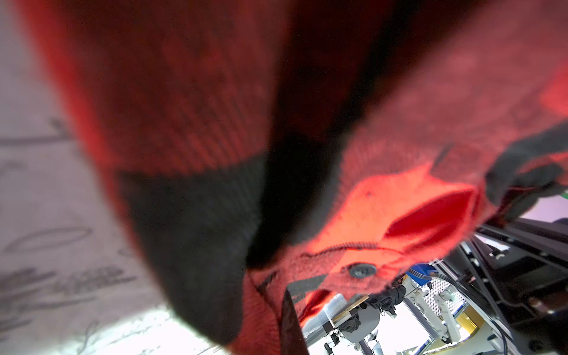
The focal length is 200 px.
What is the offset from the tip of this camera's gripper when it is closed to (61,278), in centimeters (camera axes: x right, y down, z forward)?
(-4.6, -3.1, -5.1)

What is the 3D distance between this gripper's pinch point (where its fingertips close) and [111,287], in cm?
6.5

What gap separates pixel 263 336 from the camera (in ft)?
0.212

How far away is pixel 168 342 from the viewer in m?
0.101

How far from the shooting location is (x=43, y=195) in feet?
0.101

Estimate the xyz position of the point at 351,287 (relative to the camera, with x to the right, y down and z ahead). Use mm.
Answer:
(35, 47, 95)

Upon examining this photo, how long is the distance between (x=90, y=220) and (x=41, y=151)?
0.050 ft

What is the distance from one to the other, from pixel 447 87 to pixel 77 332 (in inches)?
4.51

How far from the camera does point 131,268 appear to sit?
52 mm

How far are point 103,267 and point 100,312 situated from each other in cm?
2.3

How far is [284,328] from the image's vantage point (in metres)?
0.069

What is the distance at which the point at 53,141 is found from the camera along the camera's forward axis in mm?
27

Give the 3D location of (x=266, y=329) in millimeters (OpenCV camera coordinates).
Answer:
(-4, 46, 67)

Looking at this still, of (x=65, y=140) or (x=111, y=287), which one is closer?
(x=65, y=140)

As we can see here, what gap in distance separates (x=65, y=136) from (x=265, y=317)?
0.073 metres

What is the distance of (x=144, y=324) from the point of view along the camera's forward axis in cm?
7.6

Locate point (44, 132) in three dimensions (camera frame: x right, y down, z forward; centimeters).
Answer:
(-3.0, -0.6, 2.6)

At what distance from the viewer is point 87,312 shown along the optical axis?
55mm

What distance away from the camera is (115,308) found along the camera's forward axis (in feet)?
0.197

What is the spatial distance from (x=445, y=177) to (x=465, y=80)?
23mm

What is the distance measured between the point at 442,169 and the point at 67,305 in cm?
10.1
